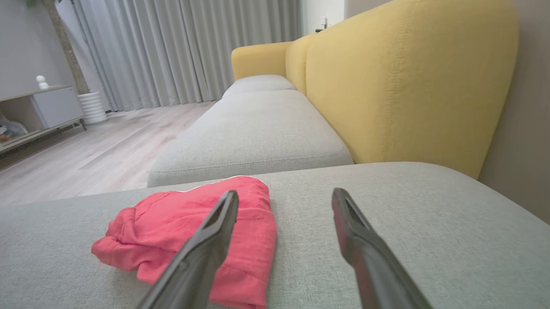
The folded garment at pixel (178, 225) lies at roughly 21.5 cm from the camera.
Between the spot at pixel (297, 192) and the spot at pixel (145, 66), the more distant from the lens is the spot at pixel (145, 66).
From the camera's viewpoint, the farther of the spot at pixel (430, 53) and the spot at pixel (533, 282) is the spot at pixel (430, 53).
Relative to the camera, the spot at pixel (220, 108) sits at a depth of 109.6 cm.
